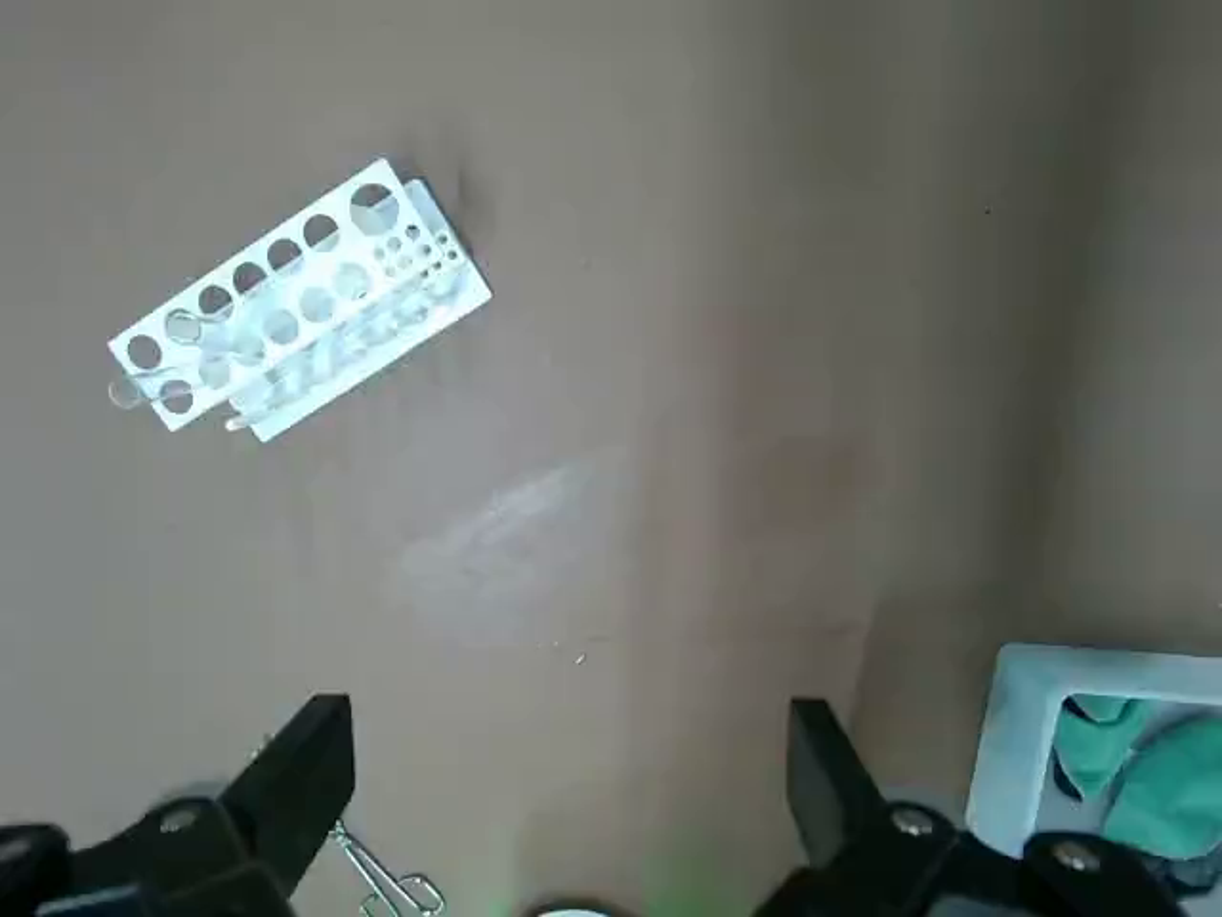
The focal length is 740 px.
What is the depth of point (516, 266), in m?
0.558
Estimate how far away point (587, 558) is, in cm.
61.4
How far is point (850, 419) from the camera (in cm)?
58.4
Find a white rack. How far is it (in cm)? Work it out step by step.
Pixel: (291, 308)
Edges: (153, 409), (447, 221)
Span in the image = √((447 − 153)² + (409 − 221)²) = 349 px
Actual span ≈ 24.0 cm
Distance from the camera = focal length × actual span ÷ span in the image = 740 × 24.0 ÷ 349 = 50.9 cm
